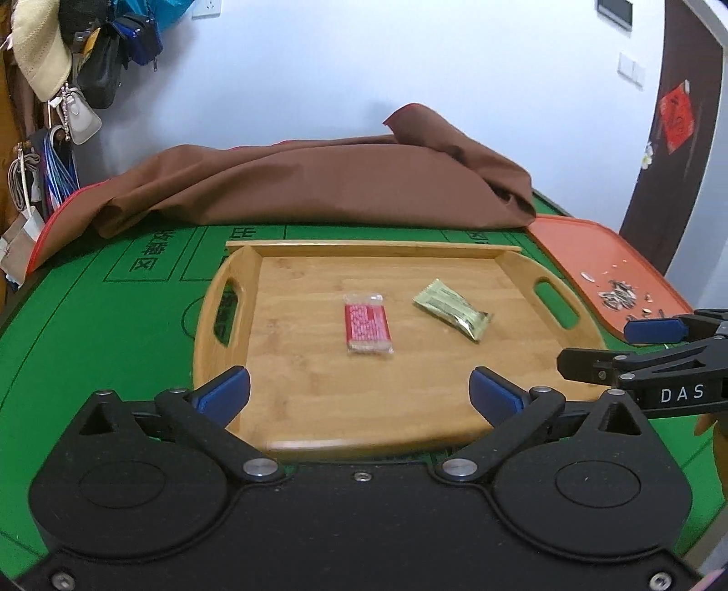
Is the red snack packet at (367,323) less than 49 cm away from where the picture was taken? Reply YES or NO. YES
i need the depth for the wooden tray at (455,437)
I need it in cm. 20.4 cm
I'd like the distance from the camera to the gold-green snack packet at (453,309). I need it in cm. 31.5 cm
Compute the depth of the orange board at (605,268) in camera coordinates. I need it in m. 0.469 m
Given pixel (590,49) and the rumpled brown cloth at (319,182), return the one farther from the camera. pixel (590,49)
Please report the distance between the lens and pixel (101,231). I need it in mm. 392 mm
